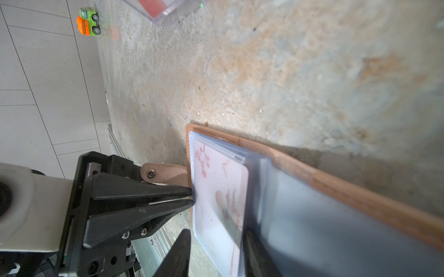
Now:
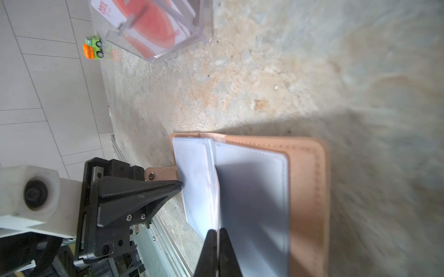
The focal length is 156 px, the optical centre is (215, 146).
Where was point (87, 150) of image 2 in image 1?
[82, 139]
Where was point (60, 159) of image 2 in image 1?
[52, 148]
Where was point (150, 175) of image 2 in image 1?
[149, 173]
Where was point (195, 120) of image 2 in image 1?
[222, 104]
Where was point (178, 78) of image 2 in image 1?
[198, 42]
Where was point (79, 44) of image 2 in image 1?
[73, 18]
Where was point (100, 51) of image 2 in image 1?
[97, 26]
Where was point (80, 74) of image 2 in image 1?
[74, 55]
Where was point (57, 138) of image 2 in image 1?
[48, 124]
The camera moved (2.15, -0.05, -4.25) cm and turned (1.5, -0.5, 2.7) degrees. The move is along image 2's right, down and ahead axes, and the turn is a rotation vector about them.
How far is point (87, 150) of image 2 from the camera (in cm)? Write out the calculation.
Same point in image 1: (82, 139)
Lens distortion: small
Without the rotation = (82, 139) rotated by (-1.5, 0.5, -2.7) degrees = (84, 149)
Parallax in x = 84 − 87 = -3 px, too small to triangulate
Estimated depth ≈ 60.4 cm
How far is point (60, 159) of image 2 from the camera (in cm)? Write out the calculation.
Same point in image 1: (52, 148)
Lens distortion: small
Without the rotation = (52, 148) rotated by (-1.5, 0.5, -2.7) degrees = (55, 160)
Parallax in x = 55 − 60 = -5 px, too small to triangulate
Estimated depth ≈ 56.3 cm
